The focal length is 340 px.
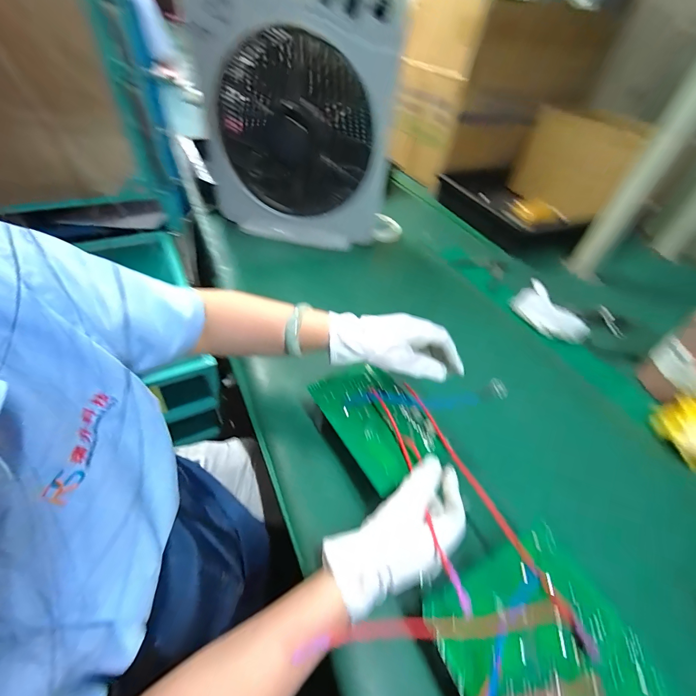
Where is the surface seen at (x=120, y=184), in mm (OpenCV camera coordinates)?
(-528, -379, 780)

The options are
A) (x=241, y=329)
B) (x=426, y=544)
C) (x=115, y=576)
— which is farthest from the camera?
(x=241, y=329)

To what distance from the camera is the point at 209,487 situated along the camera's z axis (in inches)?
18.30

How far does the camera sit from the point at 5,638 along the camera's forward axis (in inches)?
7.34

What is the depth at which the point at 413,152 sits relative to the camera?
41.70 inches

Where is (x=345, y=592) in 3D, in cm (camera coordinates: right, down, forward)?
(-0.2, 20.8, 28.6)

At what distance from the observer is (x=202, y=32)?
56.1 centimetres

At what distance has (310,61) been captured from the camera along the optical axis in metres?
0.558

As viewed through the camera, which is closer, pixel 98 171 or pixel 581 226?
pixel 98 171

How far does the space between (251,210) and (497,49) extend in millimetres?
708

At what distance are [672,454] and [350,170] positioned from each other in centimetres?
71.5

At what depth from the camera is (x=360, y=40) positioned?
52.2cm

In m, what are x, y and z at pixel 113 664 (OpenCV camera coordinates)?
(-0.168, 0.227, 0.241)

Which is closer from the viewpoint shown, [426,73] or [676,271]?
[676,271]

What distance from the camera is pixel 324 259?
0.756m

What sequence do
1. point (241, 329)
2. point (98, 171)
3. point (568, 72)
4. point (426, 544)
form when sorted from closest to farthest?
point (426, 544) → point (241, 329) → point (98, 171) → point (568, 72)

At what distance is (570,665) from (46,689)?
36.6 cm

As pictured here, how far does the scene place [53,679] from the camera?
207 millimetres

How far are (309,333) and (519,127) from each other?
36.48 inches

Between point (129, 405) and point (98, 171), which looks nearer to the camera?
point (129, 405)

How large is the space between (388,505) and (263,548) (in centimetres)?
24.0

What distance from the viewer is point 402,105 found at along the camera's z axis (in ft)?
3.322

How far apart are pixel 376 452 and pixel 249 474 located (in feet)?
0.707
